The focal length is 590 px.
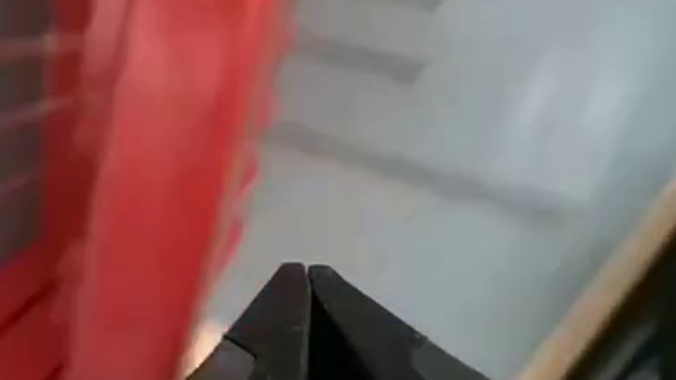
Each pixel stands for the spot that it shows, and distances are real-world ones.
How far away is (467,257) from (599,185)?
66 millimetres

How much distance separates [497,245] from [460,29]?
0.103m

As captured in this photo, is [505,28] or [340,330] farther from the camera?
[505,28]

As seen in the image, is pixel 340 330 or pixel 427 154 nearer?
pixel 340 330

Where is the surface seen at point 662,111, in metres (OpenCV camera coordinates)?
(0.137, -0.034, 0.272)

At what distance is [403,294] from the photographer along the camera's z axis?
302mm

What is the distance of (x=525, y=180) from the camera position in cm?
28.4

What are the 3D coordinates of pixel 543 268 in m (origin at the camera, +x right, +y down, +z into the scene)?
(0.096, 0.037, 0.295)

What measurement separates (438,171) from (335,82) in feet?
0.209

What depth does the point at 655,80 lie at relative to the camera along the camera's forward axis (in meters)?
0.268

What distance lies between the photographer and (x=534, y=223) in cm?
28.9

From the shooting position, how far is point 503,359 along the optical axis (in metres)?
0.310

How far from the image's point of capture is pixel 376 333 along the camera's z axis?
0.078 metres

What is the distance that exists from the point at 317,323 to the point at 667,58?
0.239 m

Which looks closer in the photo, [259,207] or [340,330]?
[340,330]

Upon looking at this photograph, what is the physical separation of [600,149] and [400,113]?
8.9cm

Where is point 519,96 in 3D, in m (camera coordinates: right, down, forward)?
(0.079, -0.041, 0.273)

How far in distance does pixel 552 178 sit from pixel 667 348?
0.300 ft

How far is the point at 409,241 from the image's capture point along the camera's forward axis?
29.4cm

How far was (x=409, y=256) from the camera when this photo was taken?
11.66 inches

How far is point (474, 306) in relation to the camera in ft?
0.992
